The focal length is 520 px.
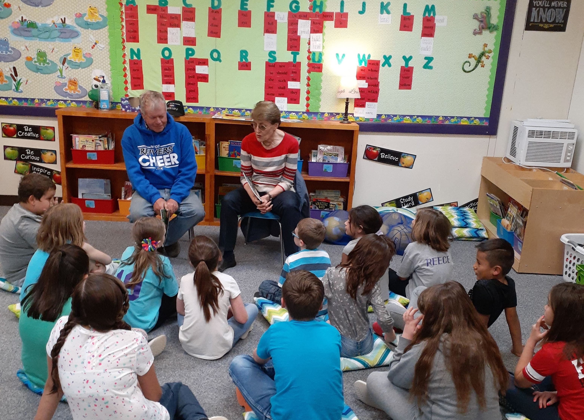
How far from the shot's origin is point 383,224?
3.99m

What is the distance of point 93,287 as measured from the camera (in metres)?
1.56

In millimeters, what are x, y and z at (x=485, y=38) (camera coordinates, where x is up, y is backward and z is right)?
(1388, -4207, 1568)

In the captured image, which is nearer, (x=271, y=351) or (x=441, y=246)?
(x=271, y=351)

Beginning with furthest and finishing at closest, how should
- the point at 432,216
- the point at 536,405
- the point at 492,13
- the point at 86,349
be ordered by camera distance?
the point at 492,13, the point at 432,216, the point at 536,405, the point at 86,349

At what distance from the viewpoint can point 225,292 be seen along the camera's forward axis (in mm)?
2396

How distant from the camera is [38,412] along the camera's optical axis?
1.74 m

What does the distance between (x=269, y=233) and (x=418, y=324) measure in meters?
1.94

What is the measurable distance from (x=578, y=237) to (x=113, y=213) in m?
3.57

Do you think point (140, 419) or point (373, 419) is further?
point (373, 419)

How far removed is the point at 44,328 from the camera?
200 centimetres

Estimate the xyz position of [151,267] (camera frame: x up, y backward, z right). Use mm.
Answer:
(-274, -2473, -668)

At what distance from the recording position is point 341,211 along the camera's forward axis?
414cm

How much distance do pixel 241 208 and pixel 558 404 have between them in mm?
2206

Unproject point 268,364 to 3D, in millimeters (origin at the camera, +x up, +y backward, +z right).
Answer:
(-630, -2111, -95)

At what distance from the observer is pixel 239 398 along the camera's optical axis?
84.5 inches

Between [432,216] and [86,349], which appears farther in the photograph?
[432,216]

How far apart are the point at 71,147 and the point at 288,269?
2.59 m

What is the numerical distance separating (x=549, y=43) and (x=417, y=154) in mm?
1366

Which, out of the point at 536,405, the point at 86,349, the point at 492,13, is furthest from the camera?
the point at 492,13

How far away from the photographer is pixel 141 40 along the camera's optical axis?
13.8 ft

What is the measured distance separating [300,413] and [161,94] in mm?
2584

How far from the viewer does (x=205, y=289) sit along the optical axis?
2.31m
